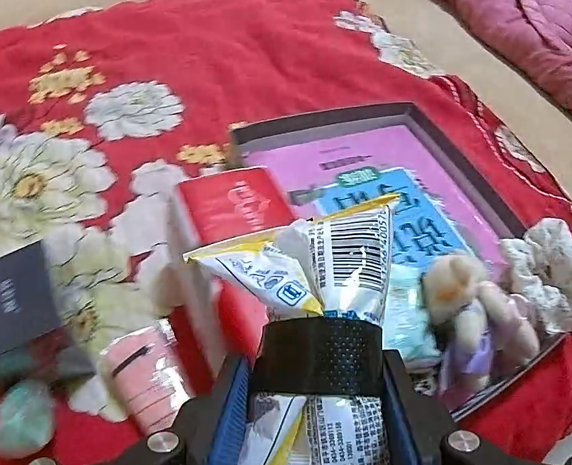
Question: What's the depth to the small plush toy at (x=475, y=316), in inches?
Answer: From the lens, the small plush toy at (x=475, y=316) is about 10.0 inches away.

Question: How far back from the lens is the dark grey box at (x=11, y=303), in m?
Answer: The dark grey box at (x=11, y=303) is at a depth of 0.218 meters.

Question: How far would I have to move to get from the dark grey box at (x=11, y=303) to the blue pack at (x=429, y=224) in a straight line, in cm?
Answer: distance from the dark grey box at (x=11, y=303) to the blue pack at (x=429, y=224) is roughly 35.1 centimeters

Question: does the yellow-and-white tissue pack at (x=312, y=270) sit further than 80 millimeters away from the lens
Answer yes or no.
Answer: Yes

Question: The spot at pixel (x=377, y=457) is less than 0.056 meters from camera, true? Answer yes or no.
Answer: No

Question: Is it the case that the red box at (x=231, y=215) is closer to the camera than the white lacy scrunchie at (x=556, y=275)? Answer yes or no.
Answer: Yes

